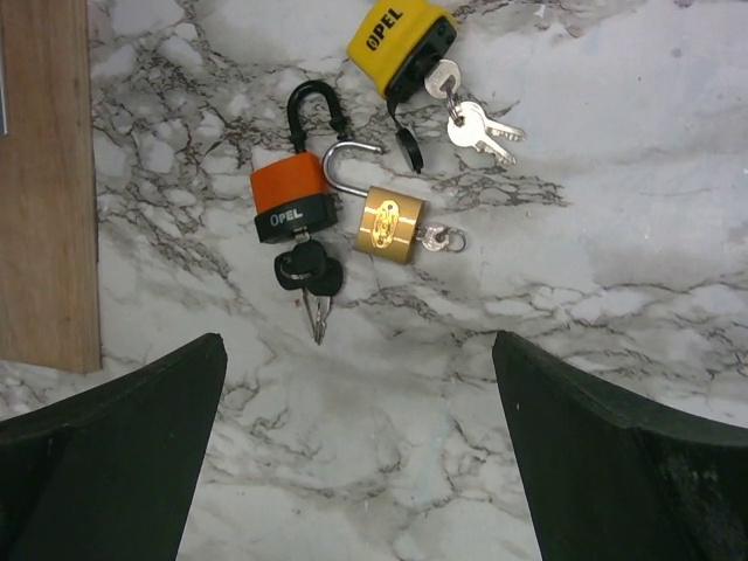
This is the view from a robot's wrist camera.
Looking at the image, does the key at (469, 134) sit to the right of the end effector? Return a boolean.
True

Tell me whether the wooden board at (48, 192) is left or right of the end effector.
For alignment with the wooden board, the direction of travel is left.

The brass padlock at (390, 228) closer than 2 inches to the fingertips? Return a boolean.
False

Looking down from my wrist, is the yellow padlock at (401, 40) off to my left? Return a boolean.
False

Looking down the gripper's axis, how far ahead of the tips is the key at (469, 134)?
Counting only the direction the gripper points, the key at (469, 134) is ahead of the jaw tips by 5.3 inches.

How far does the orange padlock at (295, 203) sit from the gripper fingertips?
Straight-line range from the fingertips to the orange padlock at (295, 203): 5.0 inches.

What is the depth value of the yellow padlock at (401, 40)?
Looking through the camera, the yellow padlock at (401, 40) is about 8.7 inches away.

